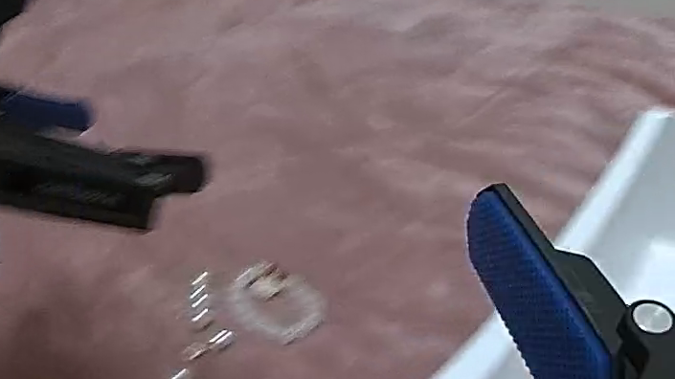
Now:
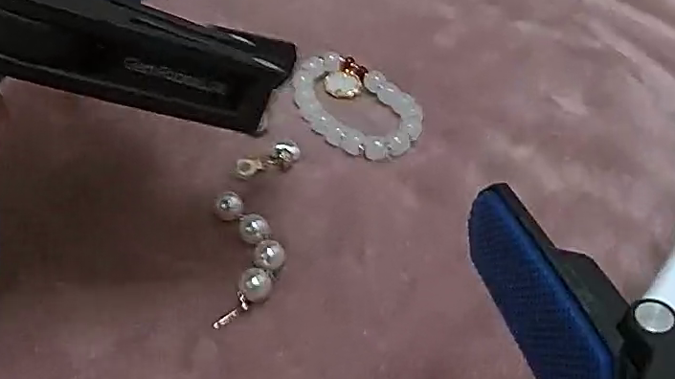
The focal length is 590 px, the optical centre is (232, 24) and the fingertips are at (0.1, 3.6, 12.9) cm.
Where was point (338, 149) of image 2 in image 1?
[259, 336]
